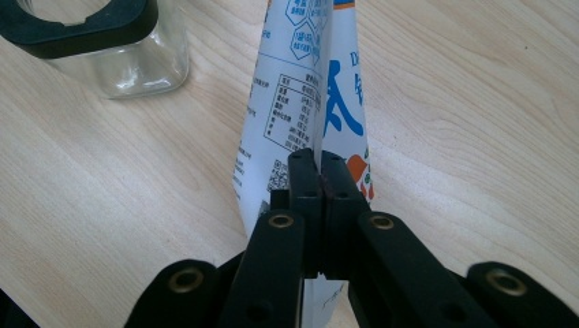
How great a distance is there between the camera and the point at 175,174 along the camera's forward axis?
211 mm

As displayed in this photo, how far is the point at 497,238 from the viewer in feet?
0.694

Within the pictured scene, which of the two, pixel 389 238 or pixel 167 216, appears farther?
pixel 167 216

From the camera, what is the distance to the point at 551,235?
21.3 cm

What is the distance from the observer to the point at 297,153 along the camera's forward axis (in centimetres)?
11.5

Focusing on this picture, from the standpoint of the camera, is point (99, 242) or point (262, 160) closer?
point (262, 160)

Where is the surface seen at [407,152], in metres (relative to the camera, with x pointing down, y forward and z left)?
(-0.009, 0.219, -0.088)

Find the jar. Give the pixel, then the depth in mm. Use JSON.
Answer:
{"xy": [116, 47], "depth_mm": 152}

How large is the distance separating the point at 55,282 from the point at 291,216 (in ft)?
0.687

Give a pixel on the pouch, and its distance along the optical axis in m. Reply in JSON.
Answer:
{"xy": [301, 103], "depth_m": 0.124}

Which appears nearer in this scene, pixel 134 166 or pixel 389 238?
pixel 389 238

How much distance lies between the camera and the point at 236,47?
0.227 m

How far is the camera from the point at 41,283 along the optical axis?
198 mm

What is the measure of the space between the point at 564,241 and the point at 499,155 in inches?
2.97

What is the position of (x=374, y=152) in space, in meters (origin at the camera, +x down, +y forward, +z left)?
(-0.009, 0.218, -0.064)

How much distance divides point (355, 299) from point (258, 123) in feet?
0.266

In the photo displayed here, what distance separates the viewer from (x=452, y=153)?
22.0 cm

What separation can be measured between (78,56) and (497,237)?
28.8 cm

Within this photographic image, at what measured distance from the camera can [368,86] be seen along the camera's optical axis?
0.225 meters
